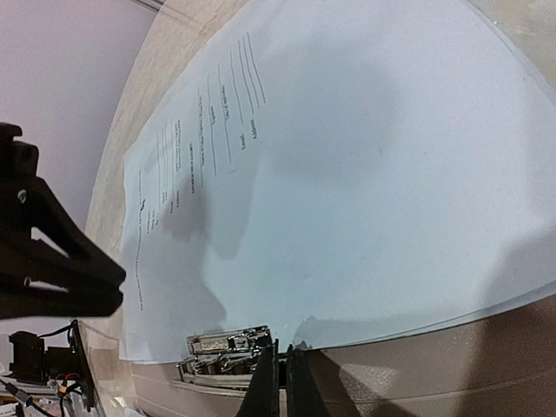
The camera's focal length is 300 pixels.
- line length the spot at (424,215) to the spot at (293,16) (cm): 12
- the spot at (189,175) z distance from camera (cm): 16
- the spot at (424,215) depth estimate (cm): 7
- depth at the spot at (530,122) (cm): 5
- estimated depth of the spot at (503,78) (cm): 6
